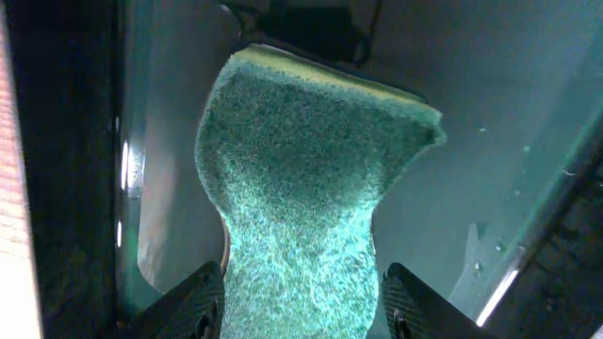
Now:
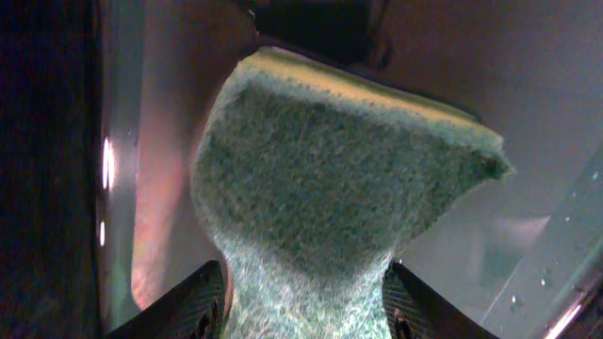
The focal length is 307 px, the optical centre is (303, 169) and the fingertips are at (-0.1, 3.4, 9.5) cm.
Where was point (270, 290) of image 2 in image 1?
[259, 243]
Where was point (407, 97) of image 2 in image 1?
[369, 83]
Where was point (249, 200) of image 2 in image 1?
[240, 163]
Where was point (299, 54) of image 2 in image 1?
[285, 50]
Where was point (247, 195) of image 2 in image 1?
[238, 159]
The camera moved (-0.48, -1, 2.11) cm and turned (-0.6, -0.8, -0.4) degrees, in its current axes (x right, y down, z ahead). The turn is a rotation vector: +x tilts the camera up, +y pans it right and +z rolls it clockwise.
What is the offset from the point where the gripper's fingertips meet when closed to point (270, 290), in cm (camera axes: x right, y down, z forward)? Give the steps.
Same point in image 1: (259, 243)
Lens distortion: small
Corrected for the turn = (259, 243) rotated by (0.6, 0.8, 0.4) degrees = (263, 239)
Parallax in y = 239 - 290 = -51 px
Pixels from centre = 239 - 169 = 70 px
Depth = (focal length * move down - pixels from centre * move ahead) / parallax = (307 * (-1) - 70 * 2.11) / (-51) = (-307 - 147.7) / (-51) = -454.7 / (-51) = 8.9 cm
Right of the camera = (x - centre x) * depth / focal length = (270 - 303) * 8.9 / 307 = -1.0 cm
Down from the camera = (y - centre y) * depth / focal length = (290 - 169) * 8.9 / 307 = 3.5 cm
Offset = (right, down, depth) - fingertips = (-1.0, 3.5, 8.9) - (-0.1, 3.4, 9.5) = (-0.9, 0.1, -0.6) cm
Between the fingers? yes
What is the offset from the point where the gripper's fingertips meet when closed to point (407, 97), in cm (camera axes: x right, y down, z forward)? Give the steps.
Same point in image 1: (369, 83)
Lens distortion: small
Corrected for the turn = (369, 83) rotated by (0.6, 0.8, 0.4) degrees = (374, 80)
Parallax in x = 374 - 407 = -33 px
Pixels from centre = 374 - 303 = 71 px
Depth = (focal length * move right - pixels from centre * move ahead) / parallax = (307 * (-0.48) - 71 * 2.11) / (-33) = (-147.36 - 149.81) / (-33) = -297.17 / (-33) = 9.0 cm
Right of the camera = (x - centre x) * depth / focal length = (407 - 303) * 9.0 / 307 = 3.0 cm
Down from the camera = (y - centre y) * depth / focal length = (97 - 169) * 9.0 / 307 = -2.1 cm
Offset = (right, down, depth) - fingertips = (3.0, -2.1, 9.0) - (-0.1, 3.4, 9.5) = (3.1, -5.5, -0.5) cm
Between the fingers? no
